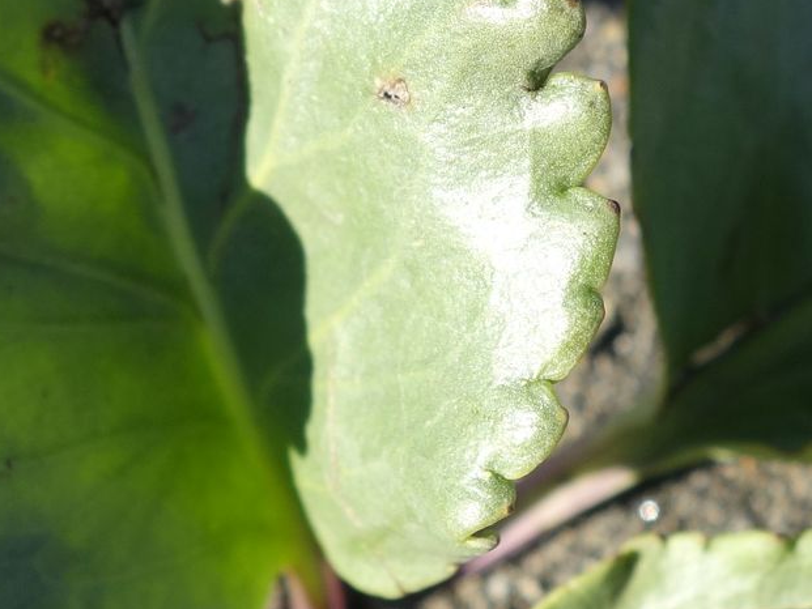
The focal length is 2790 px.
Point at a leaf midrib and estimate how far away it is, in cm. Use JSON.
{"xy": [152, 130], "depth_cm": 17.4}
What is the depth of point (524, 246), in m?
0.16
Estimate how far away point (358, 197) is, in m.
0.17
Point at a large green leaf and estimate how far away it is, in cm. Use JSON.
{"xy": [79, 43], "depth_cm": 17.3}
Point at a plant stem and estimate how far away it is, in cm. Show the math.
Location: (556, 512)
Edges: (459, 571), (634, 467)
Apparent size = sqrt((634 - 459)^2 + (571 - 467)^2) = 204 px
Real size: about 1.5 cm
Depth = focal length * real size / apparent size = 2790 * 1.5 / 204 = 20.5 cm
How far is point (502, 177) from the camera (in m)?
0.16
